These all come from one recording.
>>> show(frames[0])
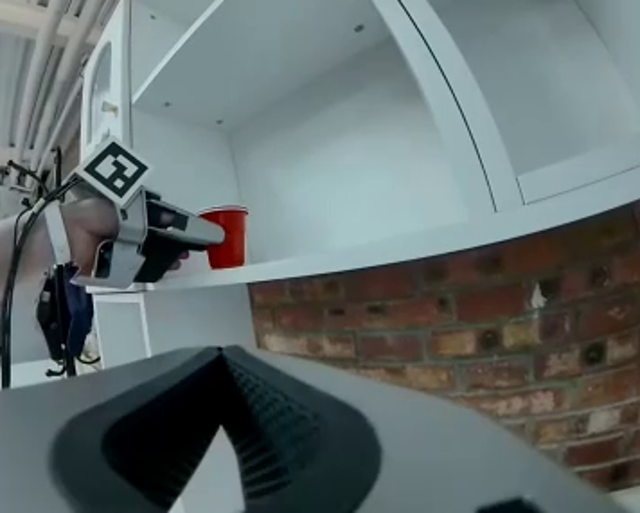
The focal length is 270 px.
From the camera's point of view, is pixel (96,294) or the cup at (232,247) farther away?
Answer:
Pixel (96,294).
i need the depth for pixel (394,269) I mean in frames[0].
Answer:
Approx. 0.503 m.
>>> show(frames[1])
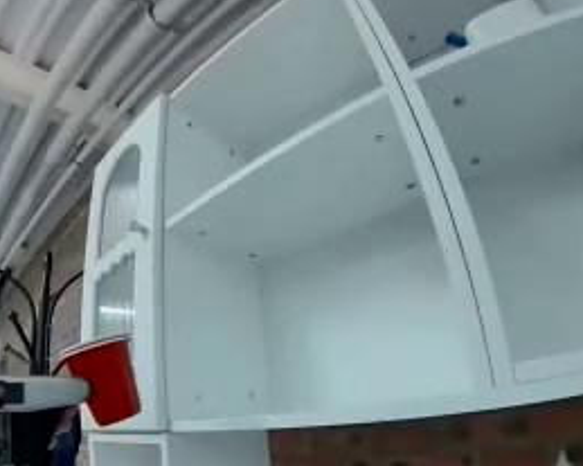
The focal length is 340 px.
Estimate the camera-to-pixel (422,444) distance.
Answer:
Approx. 0.480 m.
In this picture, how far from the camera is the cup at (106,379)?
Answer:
Approx. 0.267 m.
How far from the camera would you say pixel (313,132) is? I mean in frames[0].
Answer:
Approx. 0.457 m.
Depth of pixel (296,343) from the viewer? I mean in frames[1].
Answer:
Approx. 0.608 m.
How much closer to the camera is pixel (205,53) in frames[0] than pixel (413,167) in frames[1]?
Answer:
0.191 m.
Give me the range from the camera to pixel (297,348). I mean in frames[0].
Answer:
Approx. 0.608 m.
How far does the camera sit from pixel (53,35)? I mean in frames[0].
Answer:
Approx. 0.603 m.
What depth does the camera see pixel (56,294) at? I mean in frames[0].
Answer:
Approx. 0.551 m.
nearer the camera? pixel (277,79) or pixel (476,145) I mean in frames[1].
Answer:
Pixel (476,145).
